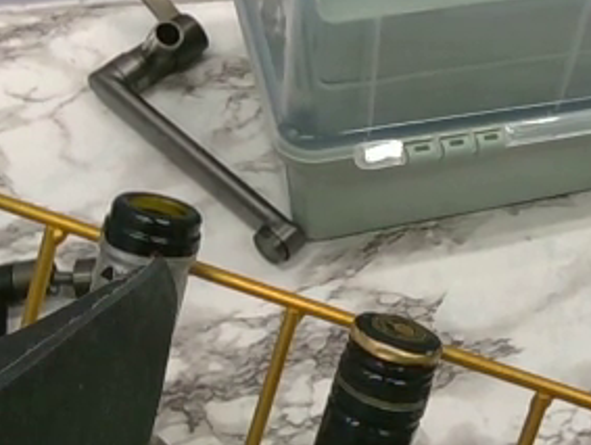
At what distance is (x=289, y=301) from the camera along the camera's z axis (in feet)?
0.885

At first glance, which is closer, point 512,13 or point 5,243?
point 512,13

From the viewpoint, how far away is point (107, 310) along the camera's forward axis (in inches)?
4.97

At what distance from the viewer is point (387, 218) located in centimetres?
51.5

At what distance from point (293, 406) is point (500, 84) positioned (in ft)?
0.691

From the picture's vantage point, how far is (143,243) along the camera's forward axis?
0.817 feet

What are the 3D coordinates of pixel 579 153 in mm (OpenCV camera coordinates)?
(177, -43, 490)

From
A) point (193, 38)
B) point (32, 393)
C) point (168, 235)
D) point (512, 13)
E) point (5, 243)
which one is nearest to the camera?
point (32, 393)

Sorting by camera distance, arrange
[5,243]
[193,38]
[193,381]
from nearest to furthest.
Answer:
[193,381], [5,243], [193,38]

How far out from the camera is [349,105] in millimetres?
413

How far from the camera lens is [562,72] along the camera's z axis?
421 mm

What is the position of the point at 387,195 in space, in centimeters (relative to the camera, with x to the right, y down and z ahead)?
(5.5, -1.6, 48.3)

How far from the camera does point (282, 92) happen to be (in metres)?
0.426

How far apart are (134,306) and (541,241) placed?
1.427ft

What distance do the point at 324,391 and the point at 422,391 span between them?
23.5 centimetres

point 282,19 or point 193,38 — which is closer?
point 282,19

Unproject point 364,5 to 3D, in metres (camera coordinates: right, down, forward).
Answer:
(0.031, -0.099, 0.368)

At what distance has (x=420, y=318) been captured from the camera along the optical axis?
0.497 meters

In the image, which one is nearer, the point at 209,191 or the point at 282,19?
the point at 282,19

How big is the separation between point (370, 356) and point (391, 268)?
28.4cm

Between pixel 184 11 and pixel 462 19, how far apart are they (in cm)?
31.7

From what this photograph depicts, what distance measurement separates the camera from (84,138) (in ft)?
1.882

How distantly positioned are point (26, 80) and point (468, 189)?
1.047 ft
